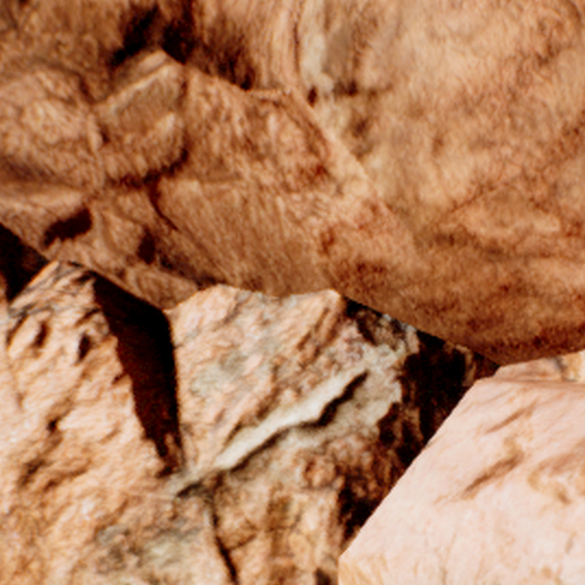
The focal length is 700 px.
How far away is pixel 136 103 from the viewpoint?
8121 mm

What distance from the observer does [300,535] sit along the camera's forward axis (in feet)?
22.7

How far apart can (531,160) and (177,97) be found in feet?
11.8

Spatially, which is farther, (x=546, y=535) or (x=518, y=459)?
(x=518, y=459)

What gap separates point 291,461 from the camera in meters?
7.18

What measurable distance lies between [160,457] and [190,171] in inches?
119

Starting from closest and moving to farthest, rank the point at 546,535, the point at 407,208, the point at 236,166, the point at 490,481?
the point at 546,535
the point at 490,481
the point at 407,208
the point at 236,166

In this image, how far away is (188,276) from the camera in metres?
8.98

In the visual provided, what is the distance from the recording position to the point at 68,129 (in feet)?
27.8

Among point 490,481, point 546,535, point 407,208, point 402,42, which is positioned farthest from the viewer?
point 407,208

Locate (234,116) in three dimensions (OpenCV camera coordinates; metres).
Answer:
(-0.49, -1.69, 7.80)

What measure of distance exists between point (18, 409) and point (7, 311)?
4.63ft

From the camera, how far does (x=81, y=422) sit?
776cm

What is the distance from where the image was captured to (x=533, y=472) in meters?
5.96

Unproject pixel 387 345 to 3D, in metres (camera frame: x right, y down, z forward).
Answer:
(1.12, 0.63, 8.12)

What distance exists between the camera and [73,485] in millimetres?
7355

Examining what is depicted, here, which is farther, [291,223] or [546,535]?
[291,223]

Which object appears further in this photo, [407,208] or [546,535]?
[407,208]

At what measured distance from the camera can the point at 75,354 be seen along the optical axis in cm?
826

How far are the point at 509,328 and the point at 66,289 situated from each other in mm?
5152

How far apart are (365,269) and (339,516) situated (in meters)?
2.79

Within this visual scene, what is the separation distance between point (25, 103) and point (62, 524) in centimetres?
441

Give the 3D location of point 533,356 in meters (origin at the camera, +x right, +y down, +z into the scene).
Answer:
(3.00, 0.78, 8.35)
